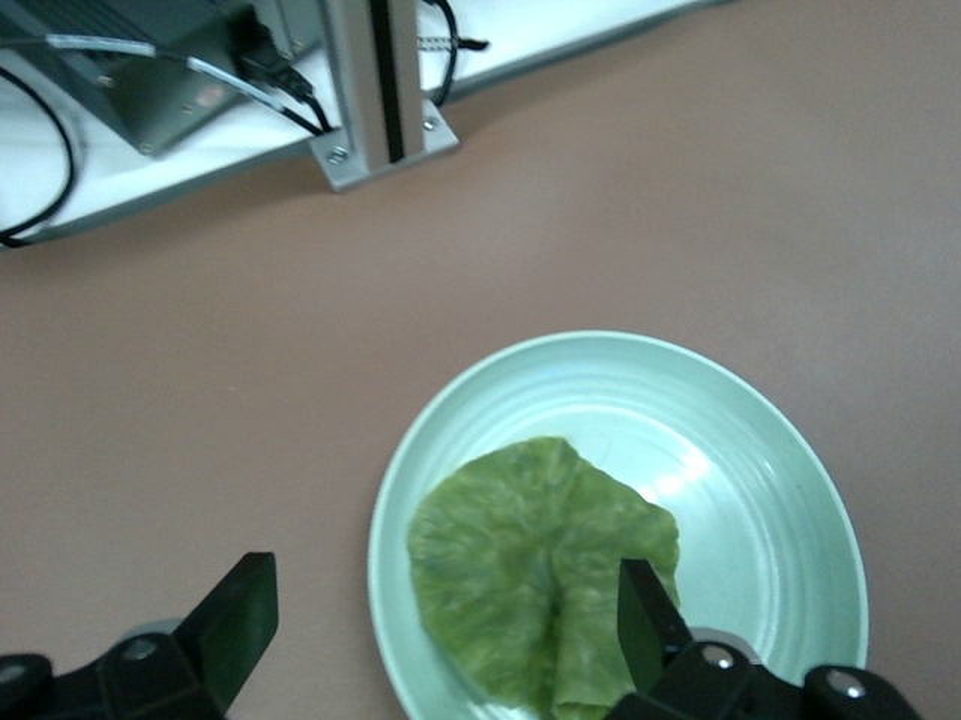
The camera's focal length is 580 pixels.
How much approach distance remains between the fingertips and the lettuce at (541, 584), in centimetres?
around 7.0 centimetres
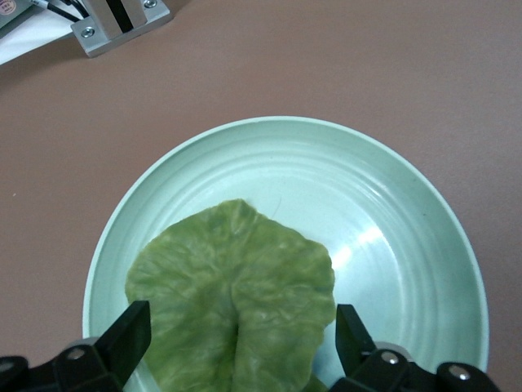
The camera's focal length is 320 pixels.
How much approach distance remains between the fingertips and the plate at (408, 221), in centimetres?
around 1.9 centimetres
